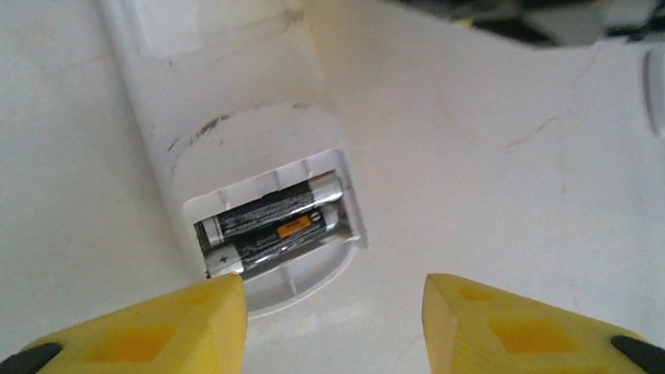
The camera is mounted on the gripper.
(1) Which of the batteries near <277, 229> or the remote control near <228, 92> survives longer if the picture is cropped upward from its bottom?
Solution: the remote control
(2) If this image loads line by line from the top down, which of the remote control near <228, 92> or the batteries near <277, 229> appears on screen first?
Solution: the remote control
